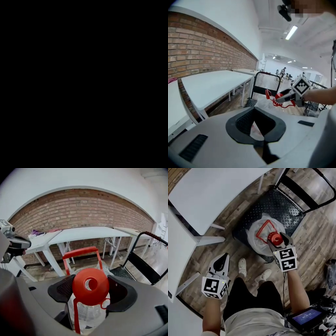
Input: Judge whether the brick wall at 82,211 lies more than 100 centimeters away from the camera.
A: Yes B: No
Output: B
Input: How far away does the spot at pixel 120,256 sit from the point where this was shot?
A: 65.9 centimeters B: 105.2 centimeters
Output: B
Input: ok so the spot at pixel 92,230 and the spot at pixel 62,221, which one is further away from the camera in this shot
A: the spot at pixel 92,230 B: the spot at pixel 62,221
Output: B
Input: Estimate the depth separation of the spot at pixel 119,214 relative to the spot at pixel 60,271.
A: 22.2 centimeters B: 9.5 centimeters C: 14.5 centimeters
Output: C
Input: Measure how much further back the spot at pixel 123,218 is relative to the spot at pixel 55,261.
A: 17.2 centimeters B: 41.8 centimeters C: 26.8 centimeters D: 65.2 centimeters
Output: C
Input: Tell me how far it is between the spot at pixel 119,214 and the brick wall at 82,211.
A: 78.8 centimeters B: 134.3 centimeters
Output: A
Input: Measure how far the spot at pixel 55,261 and the spot at pixel 92,230 are from each other.
A: 28.4 centimeters B: 55.1 centimeters
Output: B
